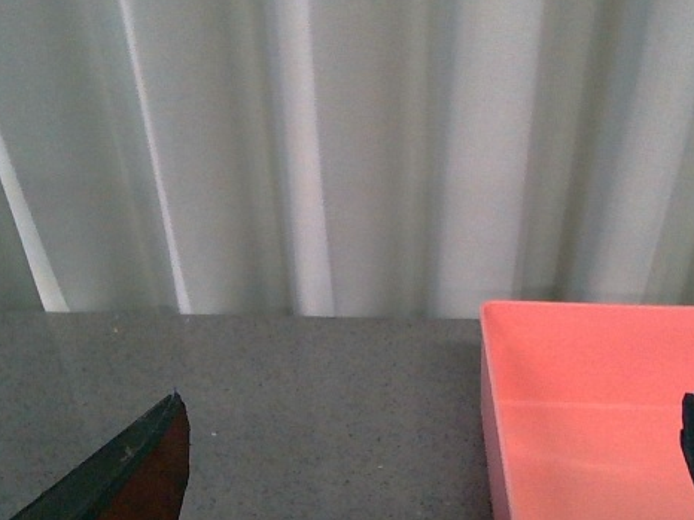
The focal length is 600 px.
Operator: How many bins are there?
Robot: There is one bin.
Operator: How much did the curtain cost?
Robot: Can't tell from the photo.
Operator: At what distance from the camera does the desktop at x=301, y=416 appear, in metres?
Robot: 0.535
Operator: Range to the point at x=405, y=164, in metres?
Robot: 0.619
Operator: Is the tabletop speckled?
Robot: Yes, it has small specks.
